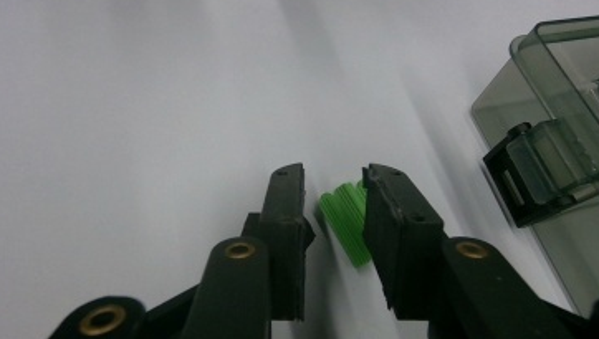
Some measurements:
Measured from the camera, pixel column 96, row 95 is 13 centimetres away.
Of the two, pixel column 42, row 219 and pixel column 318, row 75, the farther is pixel column 318, row 75.
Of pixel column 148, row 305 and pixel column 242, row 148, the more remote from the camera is pixel column 242, row 148.
